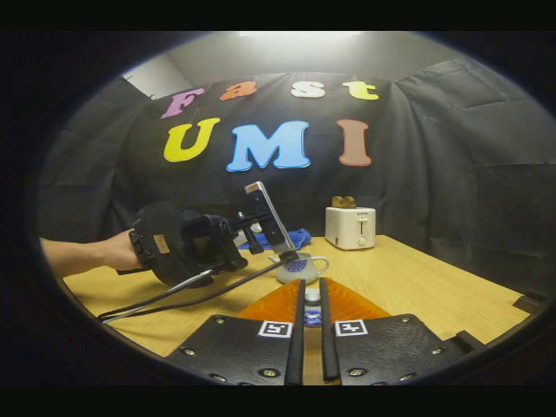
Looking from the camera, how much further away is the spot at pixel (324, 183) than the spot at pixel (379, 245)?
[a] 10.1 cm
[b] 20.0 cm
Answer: [b]
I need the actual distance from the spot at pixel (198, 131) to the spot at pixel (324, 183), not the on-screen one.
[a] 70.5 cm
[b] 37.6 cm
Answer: [a]
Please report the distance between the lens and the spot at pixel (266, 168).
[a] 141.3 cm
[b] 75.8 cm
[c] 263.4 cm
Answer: [b]
